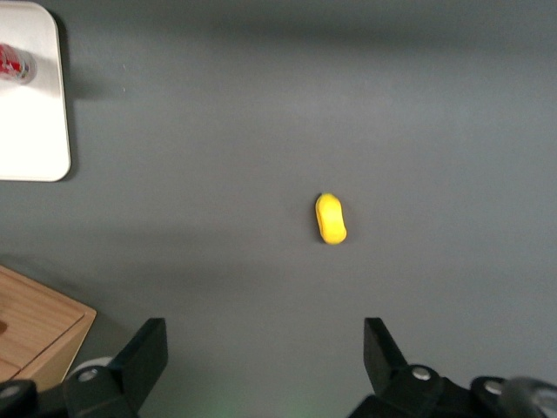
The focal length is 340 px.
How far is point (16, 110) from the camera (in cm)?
53.4
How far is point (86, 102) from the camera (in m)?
0.54
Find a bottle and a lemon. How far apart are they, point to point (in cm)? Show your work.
Bottle: pixel (13, 63), depth ≈ 48.1 cm
Lemon: pixel (330, 219), depth ≈ 54.0 cm
Offset across the image ≈ 51.8 cm
Depth offset = 54.0 - 48.1 = 5.9 cm
Total distance = sqrt(offset across the image^2 + depth offset^2) = sqrt(51.8^2 + 5.9^2) = 52.1 cm
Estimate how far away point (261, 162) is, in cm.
56.8
